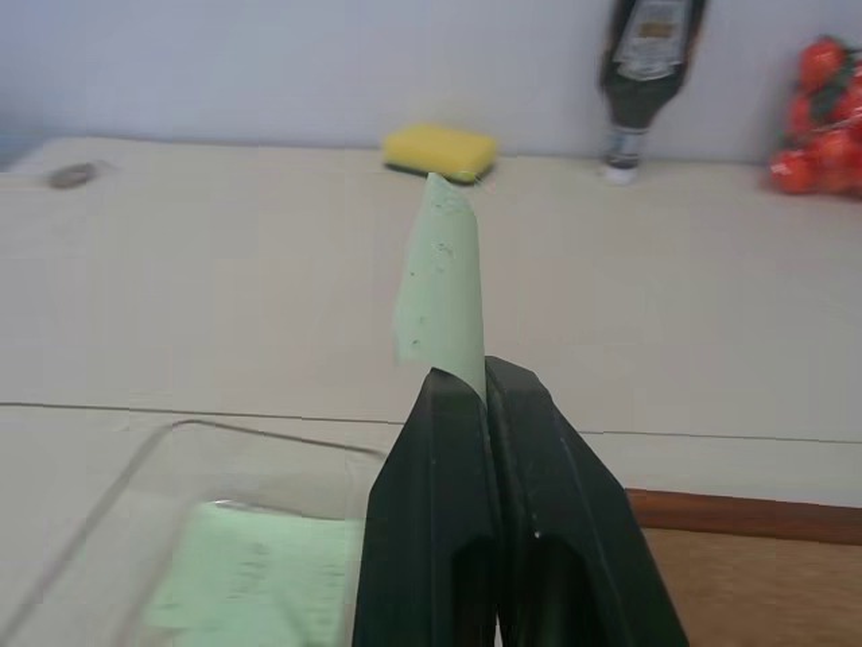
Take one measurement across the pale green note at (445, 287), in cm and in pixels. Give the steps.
Real span ≈ 1.7 cm
Edge pixels: (401, 290), (480, 286)
Span in pixels = √((480 - 401)² + (290 - 286)²) = 79 px
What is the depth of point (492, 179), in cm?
54.4
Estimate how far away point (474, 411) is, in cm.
7.7
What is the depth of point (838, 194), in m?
0.53
